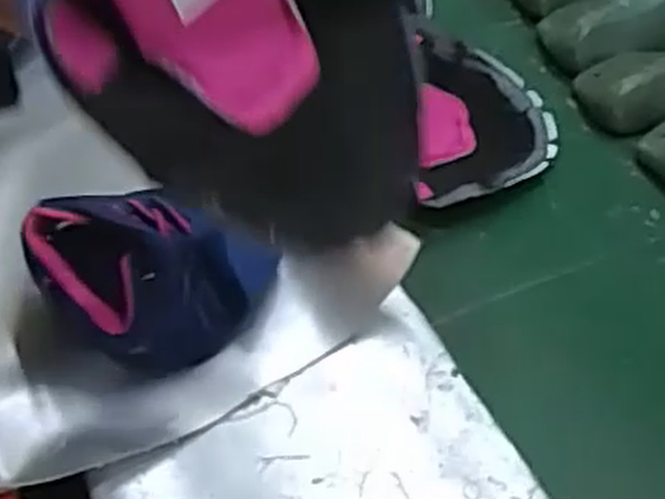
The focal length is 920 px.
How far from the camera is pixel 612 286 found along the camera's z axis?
0.739 metres

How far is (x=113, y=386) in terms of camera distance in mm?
624

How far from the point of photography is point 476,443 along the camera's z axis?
0.600m

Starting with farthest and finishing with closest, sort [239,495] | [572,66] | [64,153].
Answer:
[572,66] > [64,153] > [239,495]

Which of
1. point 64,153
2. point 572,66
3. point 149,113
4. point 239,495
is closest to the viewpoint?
point 149,113

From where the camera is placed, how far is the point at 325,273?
2.232 feet

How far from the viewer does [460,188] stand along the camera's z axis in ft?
2.490

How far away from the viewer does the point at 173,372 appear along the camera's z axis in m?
0.634

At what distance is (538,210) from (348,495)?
33.2 centimetres

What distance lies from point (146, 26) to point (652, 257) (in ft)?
1.732

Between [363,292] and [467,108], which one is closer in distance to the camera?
[363,292]

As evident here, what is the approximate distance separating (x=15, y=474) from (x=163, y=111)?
0.961 feet

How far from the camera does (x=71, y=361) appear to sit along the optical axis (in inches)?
24.78

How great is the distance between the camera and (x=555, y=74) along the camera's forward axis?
3.014ft

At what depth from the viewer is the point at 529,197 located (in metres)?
0.796

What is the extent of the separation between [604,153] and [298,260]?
13.32 inches

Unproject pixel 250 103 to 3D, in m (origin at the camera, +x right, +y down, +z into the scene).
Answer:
(-0.035, -0.063, 0.408)

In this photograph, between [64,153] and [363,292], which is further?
[64,153]

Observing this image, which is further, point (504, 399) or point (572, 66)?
point (572, 66)

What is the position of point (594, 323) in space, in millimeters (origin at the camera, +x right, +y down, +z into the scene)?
(206, 58, 710)

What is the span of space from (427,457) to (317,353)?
0.366 ft

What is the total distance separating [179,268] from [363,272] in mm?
132

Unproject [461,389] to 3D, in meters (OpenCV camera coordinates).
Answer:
(0.090, 0.097, 0.631)
